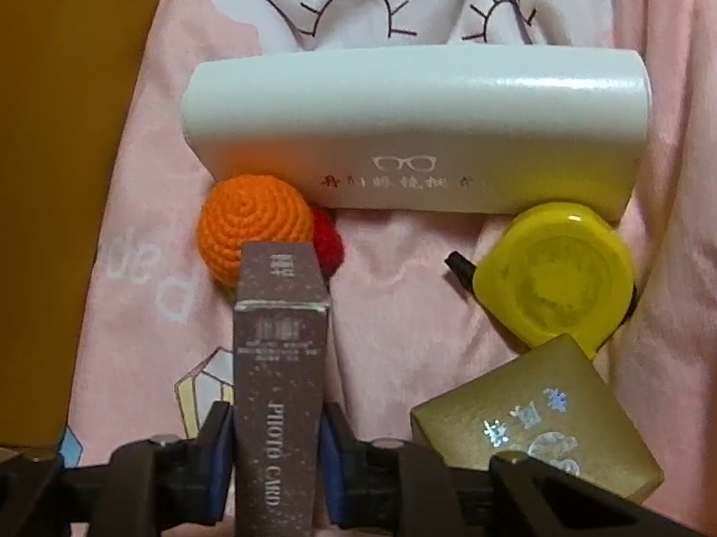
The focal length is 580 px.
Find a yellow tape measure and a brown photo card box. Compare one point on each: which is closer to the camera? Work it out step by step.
Yellow tape measure: at (568, 278), depth ≈ 17.0 cm
Brown photo card box: at (278, 377), depth ≈ 12.5 cm
Depths: 12.5 < 17.0
Closer: brown photo card box
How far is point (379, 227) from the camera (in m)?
0.213
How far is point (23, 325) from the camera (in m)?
0.188
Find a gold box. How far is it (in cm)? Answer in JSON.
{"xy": [541, 424], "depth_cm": 14.6}
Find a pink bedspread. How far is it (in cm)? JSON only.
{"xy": [708, 33], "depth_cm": 12.8}
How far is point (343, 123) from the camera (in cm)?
18.0
